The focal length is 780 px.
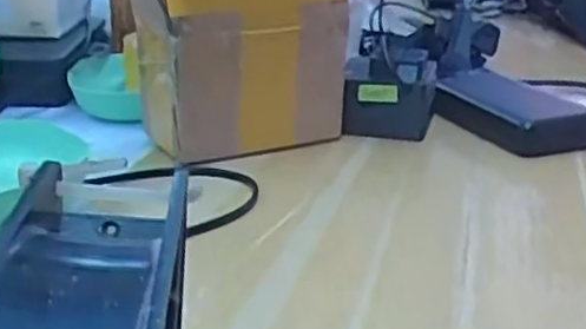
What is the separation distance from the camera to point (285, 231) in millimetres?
431

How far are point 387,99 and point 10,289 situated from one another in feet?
1.438

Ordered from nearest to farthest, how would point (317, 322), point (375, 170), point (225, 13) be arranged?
point (317, 322)
point (225, 13)
point (375, 170)

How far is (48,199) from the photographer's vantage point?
204 millimetres

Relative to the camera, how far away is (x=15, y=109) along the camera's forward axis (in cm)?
63.2

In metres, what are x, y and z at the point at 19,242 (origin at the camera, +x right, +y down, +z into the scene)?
(-0.057, 0.016, 0.162)

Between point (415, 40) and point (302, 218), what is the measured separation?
1.134ft

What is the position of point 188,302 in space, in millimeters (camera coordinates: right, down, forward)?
(-49, 64, 360)

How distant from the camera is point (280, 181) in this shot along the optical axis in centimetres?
49.7

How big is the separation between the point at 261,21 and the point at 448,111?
0.624 ft

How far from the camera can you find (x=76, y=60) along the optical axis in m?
0.660

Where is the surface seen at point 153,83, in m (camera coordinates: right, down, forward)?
(-0.095, -0.055, 0.527)

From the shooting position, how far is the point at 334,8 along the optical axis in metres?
0.520

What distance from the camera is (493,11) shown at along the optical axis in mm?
1040

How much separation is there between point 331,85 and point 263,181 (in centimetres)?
9.9

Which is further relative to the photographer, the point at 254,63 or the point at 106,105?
the point at 106,105

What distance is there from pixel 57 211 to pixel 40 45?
504 mm

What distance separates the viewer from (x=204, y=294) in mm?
369

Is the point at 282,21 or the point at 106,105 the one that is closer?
the point at 282,21

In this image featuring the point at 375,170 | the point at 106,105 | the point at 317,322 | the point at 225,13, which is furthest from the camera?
the point at 106,105

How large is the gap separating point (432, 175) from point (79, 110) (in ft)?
0.950

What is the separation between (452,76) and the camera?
651 mm

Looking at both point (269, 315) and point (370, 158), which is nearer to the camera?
point (269, 315)
